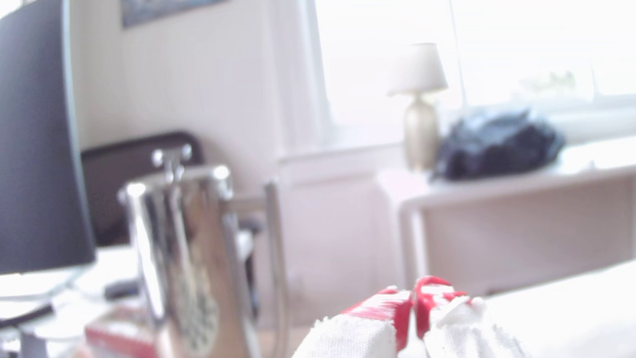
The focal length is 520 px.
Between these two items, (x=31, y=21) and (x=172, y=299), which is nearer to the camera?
(x=172, y=299)

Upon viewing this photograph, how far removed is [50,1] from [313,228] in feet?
4.502

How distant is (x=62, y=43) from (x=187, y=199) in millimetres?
426

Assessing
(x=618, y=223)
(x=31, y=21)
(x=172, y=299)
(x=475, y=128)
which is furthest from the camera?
(x=618, y=223)

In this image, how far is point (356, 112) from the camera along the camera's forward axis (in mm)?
1887

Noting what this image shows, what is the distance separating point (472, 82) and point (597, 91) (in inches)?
22.05

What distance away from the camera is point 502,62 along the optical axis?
1842 mm

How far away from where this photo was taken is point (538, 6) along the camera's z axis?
1.796 meters

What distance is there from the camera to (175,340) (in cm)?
38.8

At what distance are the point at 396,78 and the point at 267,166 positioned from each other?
627mm

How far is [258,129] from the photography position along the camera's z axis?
1.872 m

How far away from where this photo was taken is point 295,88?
1.828m

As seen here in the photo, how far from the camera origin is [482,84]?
1861 mm

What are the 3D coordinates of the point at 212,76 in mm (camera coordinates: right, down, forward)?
(-393, -378, 1845)

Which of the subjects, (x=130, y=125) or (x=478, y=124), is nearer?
(x=478, y=124)

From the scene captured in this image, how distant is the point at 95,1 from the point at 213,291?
1838mm

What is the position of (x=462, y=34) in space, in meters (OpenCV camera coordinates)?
(0.532, -0.546, 1.829)

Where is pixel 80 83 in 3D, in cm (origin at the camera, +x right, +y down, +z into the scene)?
(-98.7, -39.1, 186.2)

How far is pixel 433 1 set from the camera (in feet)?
5.931

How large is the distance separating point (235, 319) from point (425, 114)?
116.9 cm

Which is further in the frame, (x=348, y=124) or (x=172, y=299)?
(x=348, y=124)

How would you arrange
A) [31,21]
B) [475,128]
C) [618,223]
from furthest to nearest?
[618,223]
[475,128]
[31,21]

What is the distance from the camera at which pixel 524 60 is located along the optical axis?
6.030 feet
